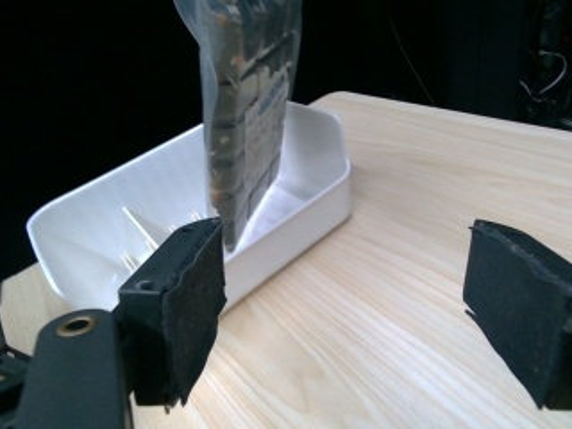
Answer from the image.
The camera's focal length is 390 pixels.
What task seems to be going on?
Moving a plastic-wrapped package with a bin

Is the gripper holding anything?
No, its jaws are empty

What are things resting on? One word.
Table

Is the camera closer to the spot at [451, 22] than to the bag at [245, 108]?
No

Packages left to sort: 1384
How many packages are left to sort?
1384 packages

